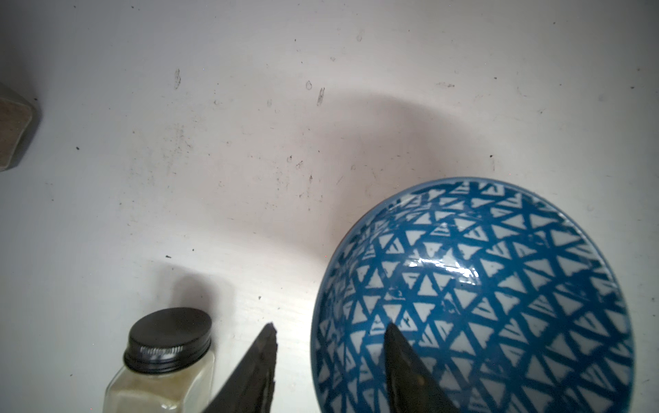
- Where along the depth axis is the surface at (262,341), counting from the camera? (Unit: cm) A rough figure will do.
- Somewhere near 8 centimeters.
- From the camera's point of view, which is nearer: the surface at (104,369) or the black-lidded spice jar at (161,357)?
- I'd say the black-lidded spice jar at (161,357).
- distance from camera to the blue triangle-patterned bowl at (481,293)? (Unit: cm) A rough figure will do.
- That's 13 centimeters.
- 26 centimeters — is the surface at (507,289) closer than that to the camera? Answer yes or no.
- yes
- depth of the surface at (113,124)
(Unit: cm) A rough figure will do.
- Close to 16 centimeters.
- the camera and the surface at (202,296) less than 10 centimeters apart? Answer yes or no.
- no
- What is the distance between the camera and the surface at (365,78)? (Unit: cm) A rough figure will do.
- It's 16 centimeters away.
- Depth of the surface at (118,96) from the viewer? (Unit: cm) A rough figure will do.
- It's about 16 centimeters away.
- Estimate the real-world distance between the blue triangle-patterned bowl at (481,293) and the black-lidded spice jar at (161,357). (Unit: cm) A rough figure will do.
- That's roughly 17 centimeters.
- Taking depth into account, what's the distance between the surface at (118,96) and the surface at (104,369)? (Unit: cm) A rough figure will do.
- 18 centimeters or so.
